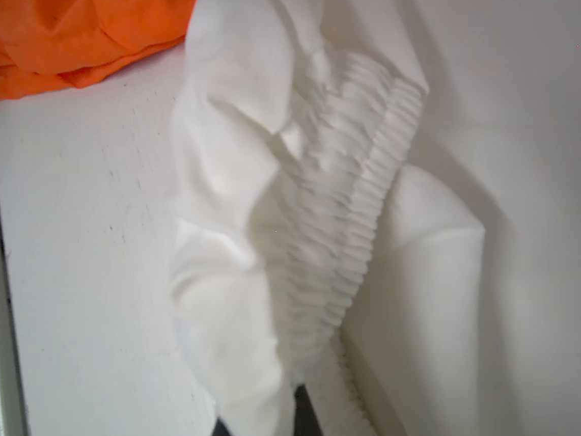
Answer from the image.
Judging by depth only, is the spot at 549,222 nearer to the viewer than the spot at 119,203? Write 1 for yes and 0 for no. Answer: 1
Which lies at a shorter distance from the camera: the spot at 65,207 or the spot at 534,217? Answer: the spot at 534,217
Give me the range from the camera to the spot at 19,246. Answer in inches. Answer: roughly 7.2 inches
